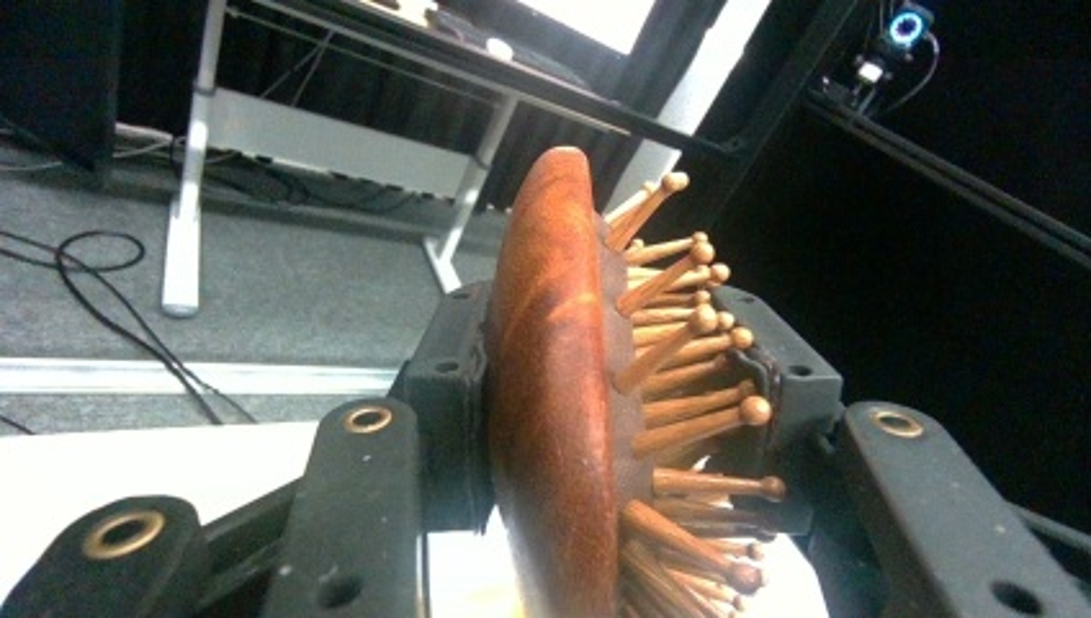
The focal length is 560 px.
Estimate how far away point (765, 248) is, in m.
1.359
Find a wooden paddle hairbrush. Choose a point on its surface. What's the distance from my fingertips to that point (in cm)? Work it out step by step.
Where the fingertips would meet: pixel (593, 346), depth ≈ 11.4 cm
Wooden paddle hairbrush: pixel (600, 500), depth ≈ 6.6 cm
Ahead = object depth − fingertip depth = 6.6 − 11.4 = -4.8 cm
Right of the fingertips ≈ -0.3 cm
Down from the fingertips ≈ 1.5 cm
Straight-line distance = √(ahead² + right² + down²) = √((-4.8)² + (-0.3)² + 1.5²) = 5.0 cm
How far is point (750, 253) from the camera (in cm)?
139.1
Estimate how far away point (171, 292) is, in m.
1.273
